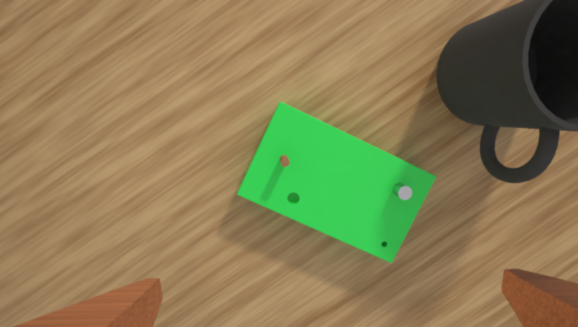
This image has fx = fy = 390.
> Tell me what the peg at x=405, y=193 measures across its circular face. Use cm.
1.0 centimeters
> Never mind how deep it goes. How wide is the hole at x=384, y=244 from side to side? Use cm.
0.5 centimeters
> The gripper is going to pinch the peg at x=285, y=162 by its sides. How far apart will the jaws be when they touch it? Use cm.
0.6 centimeters
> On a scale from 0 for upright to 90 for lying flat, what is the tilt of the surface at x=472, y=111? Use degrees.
0°
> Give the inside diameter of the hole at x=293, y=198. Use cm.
0.9 centimeters
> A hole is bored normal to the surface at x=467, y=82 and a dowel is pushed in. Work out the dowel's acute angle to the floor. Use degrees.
0°
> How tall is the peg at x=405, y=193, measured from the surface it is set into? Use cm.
1.2 centimeters
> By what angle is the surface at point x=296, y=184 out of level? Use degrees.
0°
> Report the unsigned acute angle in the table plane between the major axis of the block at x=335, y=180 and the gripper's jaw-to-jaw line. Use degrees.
27°
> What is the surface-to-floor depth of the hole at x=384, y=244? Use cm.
0.6 centimeters
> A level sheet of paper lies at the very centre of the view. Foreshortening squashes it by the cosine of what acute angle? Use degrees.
8°
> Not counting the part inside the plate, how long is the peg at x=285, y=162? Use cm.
1.9 centimeters
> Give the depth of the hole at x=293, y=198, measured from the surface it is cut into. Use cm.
0.6 centimeters
